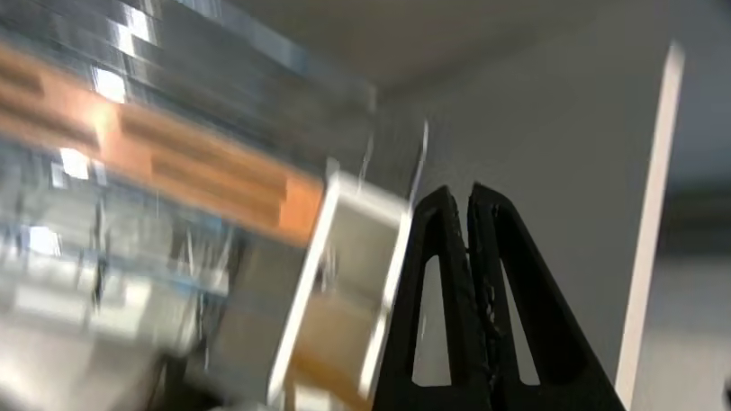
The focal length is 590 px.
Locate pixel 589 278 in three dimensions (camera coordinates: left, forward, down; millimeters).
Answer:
(-127, 319, 41)

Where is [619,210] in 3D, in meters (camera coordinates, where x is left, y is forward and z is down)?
(-0.144, 0.320, 0.003)

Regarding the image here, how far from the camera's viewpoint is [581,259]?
1.081ft

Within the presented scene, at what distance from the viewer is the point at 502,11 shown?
1.527 ft

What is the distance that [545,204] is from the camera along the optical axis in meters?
0.375

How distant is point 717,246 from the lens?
0.638 metres

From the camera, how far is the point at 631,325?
0.288 m

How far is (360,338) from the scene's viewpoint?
42.8 cm

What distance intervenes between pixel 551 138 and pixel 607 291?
134 mm

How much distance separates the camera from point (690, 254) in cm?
65.9

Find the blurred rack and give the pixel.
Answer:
(116, 128)

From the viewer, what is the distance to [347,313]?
1.424 feet

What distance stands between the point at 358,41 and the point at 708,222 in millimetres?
455
